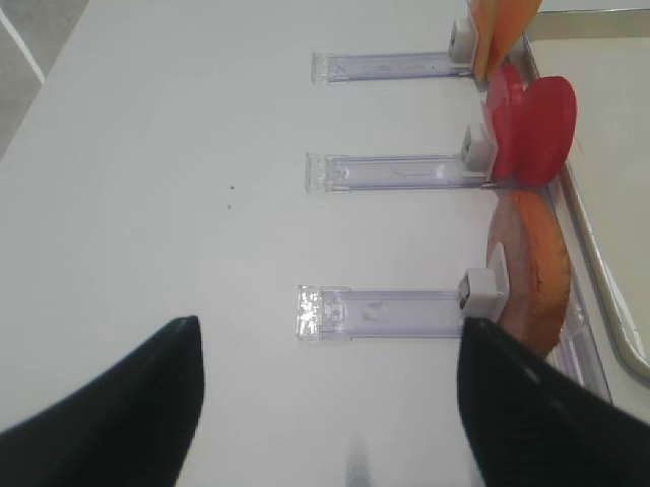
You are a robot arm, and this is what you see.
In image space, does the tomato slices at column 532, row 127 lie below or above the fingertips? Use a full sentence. In the frame, the tomato slices at column 532, row 127 is above the fingertips.
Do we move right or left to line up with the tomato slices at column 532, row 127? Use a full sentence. In the photo, the tomato slices at column 532, row 127 is found to the right of the gripper.
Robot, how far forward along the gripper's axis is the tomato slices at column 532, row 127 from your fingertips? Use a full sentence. The axial distance from the jaws to the tomato slices at column 532, row 127 is 0.240 metres.
